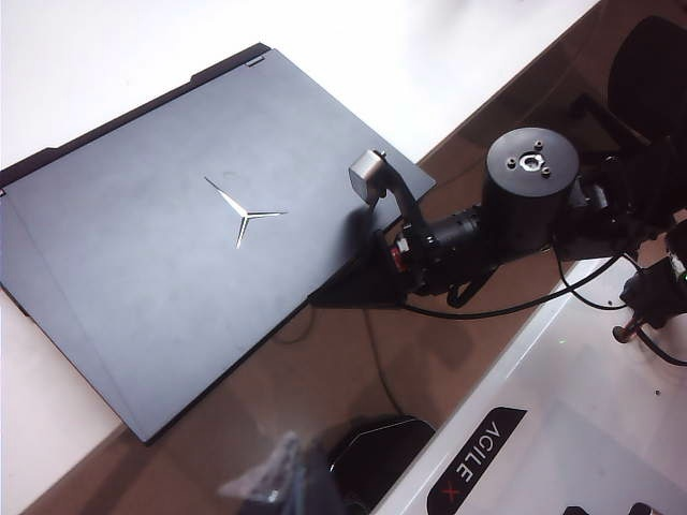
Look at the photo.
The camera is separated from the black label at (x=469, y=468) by 43.6 centimeters.
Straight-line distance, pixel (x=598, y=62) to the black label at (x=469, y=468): 209.5 centimeters.
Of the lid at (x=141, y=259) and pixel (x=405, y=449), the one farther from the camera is pixel (x=405, y=449).
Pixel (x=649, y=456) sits 48.6 centimeters from the camera.
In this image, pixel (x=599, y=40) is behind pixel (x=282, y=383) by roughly 94.9 centimeters.
